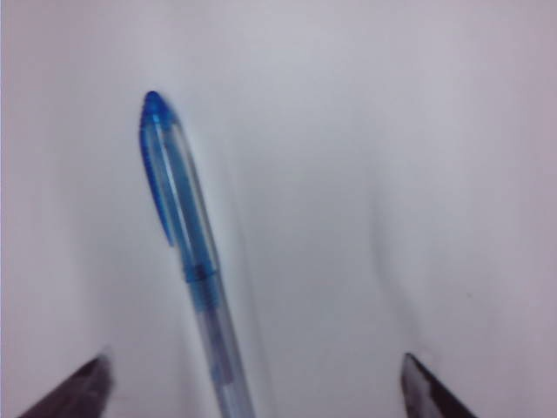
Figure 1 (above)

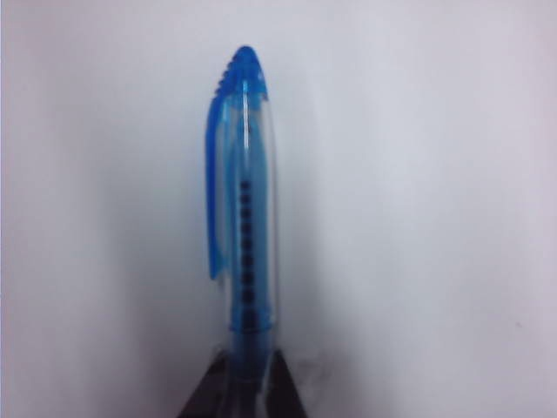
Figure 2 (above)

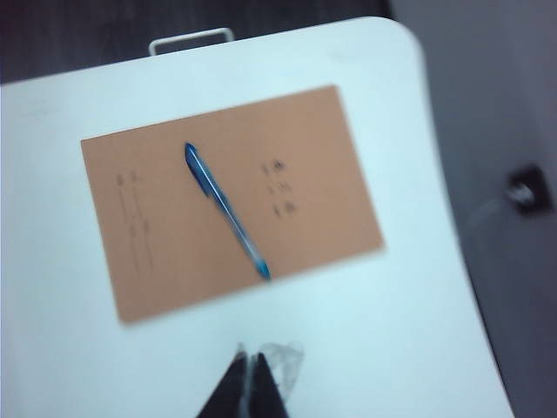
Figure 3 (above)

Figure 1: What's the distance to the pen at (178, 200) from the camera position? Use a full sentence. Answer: The camera's distance to the pen at (178, 200) comes out to 14.7 cm.
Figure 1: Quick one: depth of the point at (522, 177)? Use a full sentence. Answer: Looking through the camera, the point at (522, 177) is about 14.4 cm away.
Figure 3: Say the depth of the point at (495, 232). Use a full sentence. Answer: From where the picture was taken, the point at (495, 232) is about 89.3 cm away.
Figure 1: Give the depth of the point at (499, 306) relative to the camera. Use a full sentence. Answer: From the lens, the point at (499, 306) is about 15.0 cm away.
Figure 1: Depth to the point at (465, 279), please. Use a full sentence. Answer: The range from the camera to the point at (465, 279) is 14.9 cm.
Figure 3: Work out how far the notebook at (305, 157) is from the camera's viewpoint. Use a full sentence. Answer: From the lens, the notebook at (305, 157) is about 39.3 cm away.
